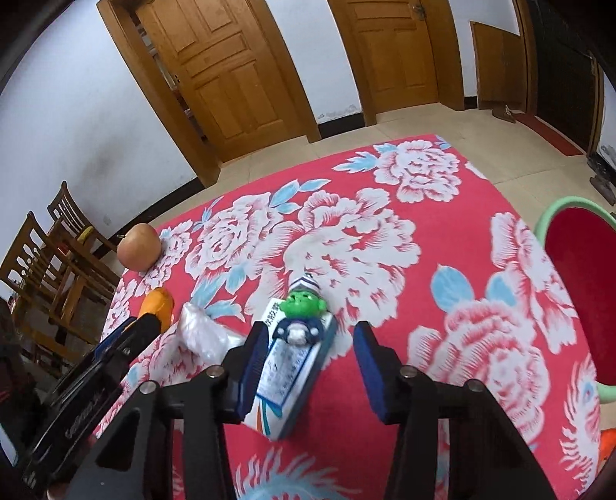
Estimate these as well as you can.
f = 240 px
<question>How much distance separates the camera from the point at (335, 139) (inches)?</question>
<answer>The camera is 59.0 inches from the point at (335, 139).</answer>
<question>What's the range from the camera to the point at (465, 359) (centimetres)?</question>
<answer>Estimated at 11.7 centimetres.</answer>
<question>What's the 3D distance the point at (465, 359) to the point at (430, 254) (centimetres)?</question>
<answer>Straight line: 8.5 centimetres.</answer>
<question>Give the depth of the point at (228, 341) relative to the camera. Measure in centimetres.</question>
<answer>Somewhere near 15.2 centimetres.</answer>
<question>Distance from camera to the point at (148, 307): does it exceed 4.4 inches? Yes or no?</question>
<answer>Yes</answer>
